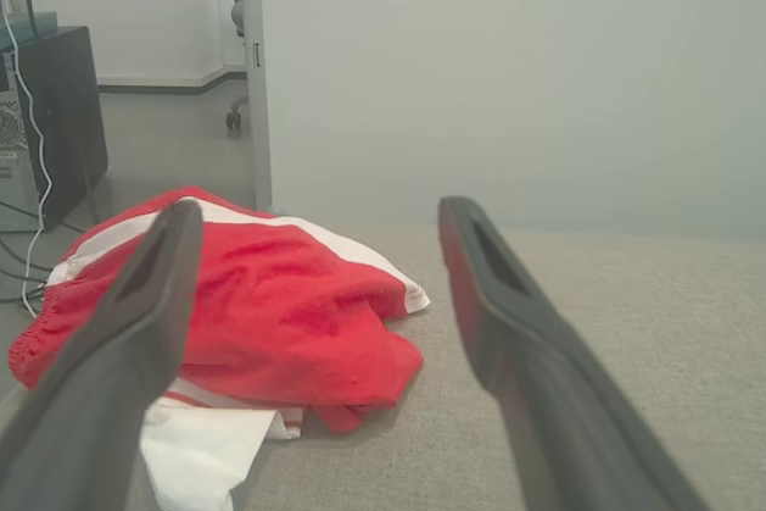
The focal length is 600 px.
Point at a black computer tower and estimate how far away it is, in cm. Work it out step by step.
Position in the image: (3, 168)
Endpoints: (11, 49), (49, 226)
Size in pixels = √((49 − 11)² + (226 − 49)²) = 181 px
Actual size ≈ 42.4 cm
Depth = focal length × actual size / size in pixels = 600 × 42.4 / 181 = 140.6 cm
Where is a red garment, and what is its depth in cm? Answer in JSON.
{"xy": [295, 345], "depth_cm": 30.0}
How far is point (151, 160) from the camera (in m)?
2.059
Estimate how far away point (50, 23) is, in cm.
156.0
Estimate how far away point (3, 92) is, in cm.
131.7
